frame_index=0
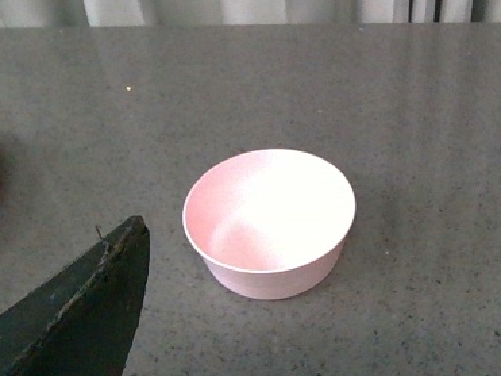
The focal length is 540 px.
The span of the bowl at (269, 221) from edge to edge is 12.1 centimetres.
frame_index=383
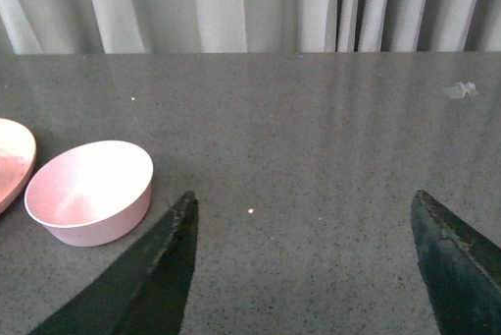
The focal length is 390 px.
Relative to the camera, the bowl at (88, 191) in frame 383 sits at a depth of 42.5 centimetres.
